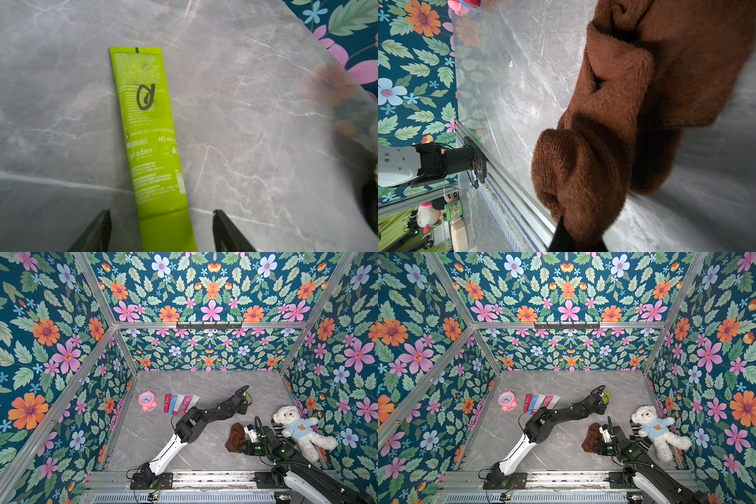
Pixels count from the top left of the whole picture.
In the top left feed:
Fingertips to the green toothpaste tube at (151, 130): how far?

Roughly 4.9 cm.

